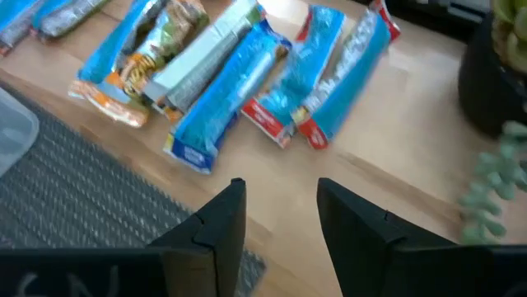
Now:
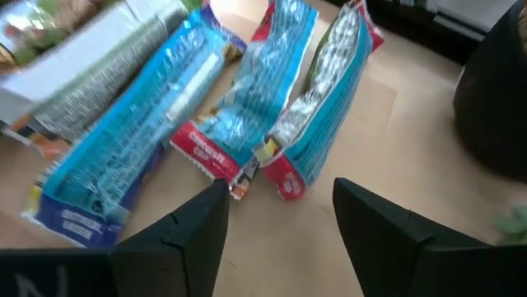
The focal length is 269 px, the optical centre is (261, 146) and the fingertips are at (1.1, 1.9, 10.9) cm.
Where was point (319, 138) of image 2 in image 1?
[337, 107]
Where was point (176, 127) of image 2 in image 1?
[245, 101]
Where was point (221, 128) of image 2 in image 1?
[273, 102]
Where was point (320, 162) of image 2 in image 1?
[337, 124]
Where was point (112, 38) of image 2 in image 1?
[206, 48]
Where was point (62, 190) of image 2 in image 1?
[184, 136]
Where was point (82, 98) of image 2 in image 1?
[191, 86]
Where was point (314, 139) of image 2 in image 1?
[333, 108]
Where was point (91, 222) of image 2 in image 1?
[199, 154]
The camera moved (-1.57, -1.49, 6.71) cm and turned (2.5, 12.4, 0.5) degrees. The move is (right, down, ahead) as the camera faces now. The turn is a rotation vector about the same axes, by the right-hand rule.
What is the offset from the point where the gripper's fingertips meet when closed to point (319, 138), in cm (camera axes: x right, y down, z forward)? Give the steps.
Same point in image 1: (337, 107)
Lens distortion: small
Corrected for the turn = (337, 107) rotated by (-2.5, -12.4, -0.5) degrees = (276, 120)
Disparity in x = 276 - 319 = -43 px
Pixels from centre = 276 - 261 = 15 px
Depth = (focal length * move right - pixels from centre * move ahead) / disparity = (269 * (-1.57) - 15 * 6.71) / (-43) = (-422.33 - 100.65) / (-43) = -522.98 / (-43) = 12.2 cm
Right of the camera = (x - centre x) * depth / focal length = (319 - 261) * 12.2 / 269 = 2.6 cm
Down from the camera = (y - centre y) * depth / focal length = (138 - 146) * 12.2 / 269 = -0.4 cm
Offset = (right, down, depth) - fingertips = (2.6, -0.4, 12.2) - (1.1, 1.9, 10.9) = (1.5, -2.3, 1.3) cm
Between the fingers? no
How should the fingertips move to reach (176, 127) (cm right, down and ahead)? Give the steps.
Same point in image 1: (245, 101)
Lens distortion: small
Corrected for the turn = (245, 101) rotated by (-2.5, -12.4, -0.5) degrees = (185, 112)
Disparity in y = 112 - 127 = -15 px
Pixels from centre = 112 - 146 = -34 px
Depth = (focal length * move down - pixels from centre * move ahead) / disparity = (269 * (-1.49) - (-34) * 6.71) / (-15) = (-400.81 - (-228.14)) / (-15) = -172.67 / (-15) = 11.5 cm
Right of the camera = (x - centre x) * depth / focal length = (176 - 261) * 11.5 / 269 = -3.6 cm
Down from the camera = (y - centre y) * depth / focal length = (127 - 146) * 11.5 / 269 = -0.8 cm
Offset = (right, down, depth) - fingertips = (-3.6, -0.8, 11.5) - (1.1, 1.9, 10.9) = (-4.7, -2.7, 0.6) cm
Between the fingers? no
